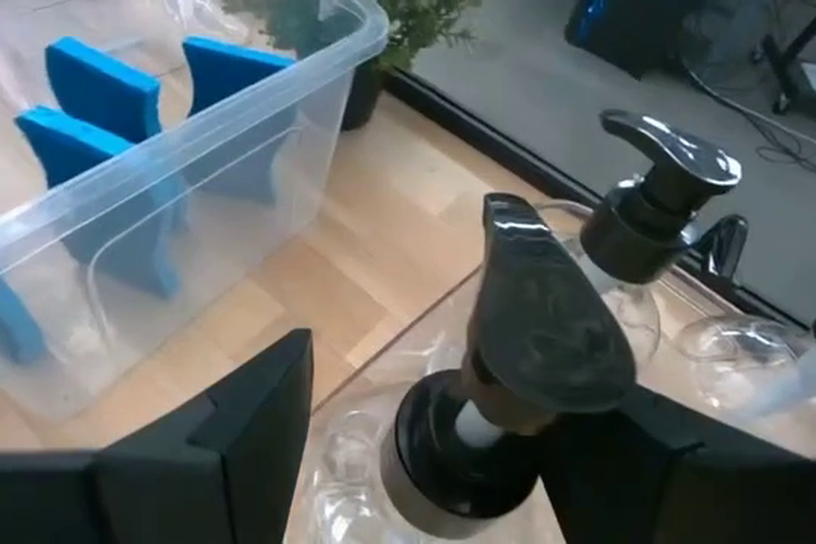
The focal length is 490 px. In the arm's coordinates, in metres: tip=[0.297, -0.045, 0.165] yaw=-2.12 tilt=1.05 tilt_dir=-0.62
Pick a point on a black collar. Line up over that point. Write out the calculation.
Black collar: pixel (454, 443)
Going straight down, the gripper lands at: (349, 529)
Offset right in the picture ≈ 0.004 m
Offset up in the picture ≈ -0.021 m (measured in the arm's xy plane; from this camera angle, the point appears above the landing spot)
Picture right, in the arm's axes = (cos(yaw), sin(yaw)) = (cos(-2.12), sin(-2.12)) = (-0.522, -0.853)
Picture up, in the arm's axes = (-sin(yaw), cos(yaw)) = (0.853, -0.522)
Move = offset right × picture right + offset up × picture up = 0.004 × (-0.522, -0.853) + (-0.021) × (0.853, -0.522) = (-0.020, 0.008) m
Goal = tip + move = (0.297, -0.045) + (-0.020, 0.008) = (0.277, -0.037) m
Length of the move = √((-0.020)² + 0.008²) = 0.022 m
Already lined up (within 0.02 m)? 0.022 ≥ 0.02, so no
